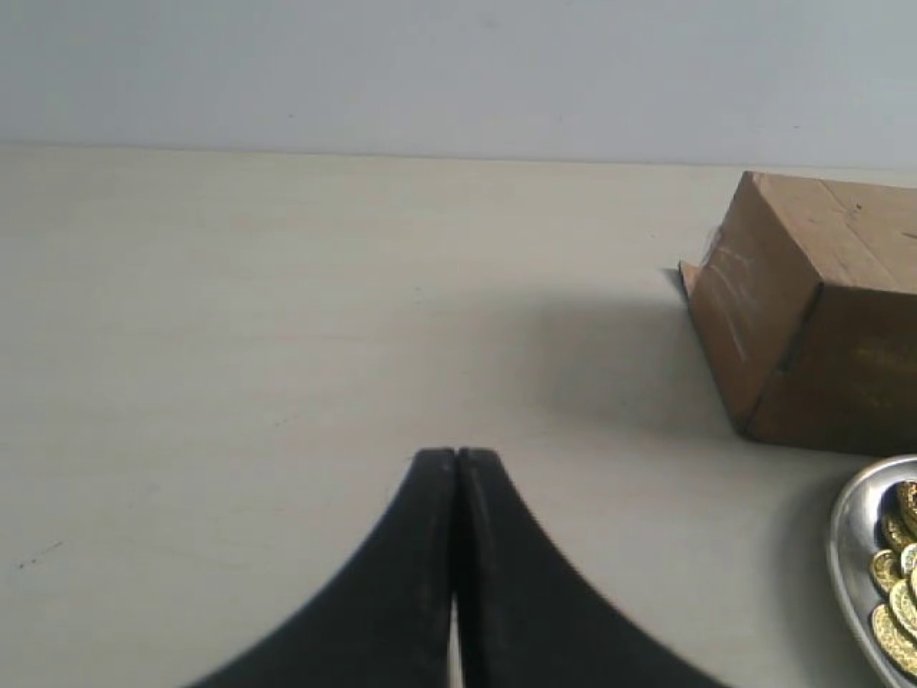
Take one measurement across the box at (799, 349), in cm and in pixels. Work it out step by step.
Real span ≈ 16.6 cm
Opposite edges: (799, 178), (799, 446)
Span in pixels = 446 − 178 = 268 px
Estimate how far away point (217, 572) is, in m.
0.304
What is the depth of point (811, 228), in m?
0.390
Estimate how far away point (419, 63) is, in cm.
63.8
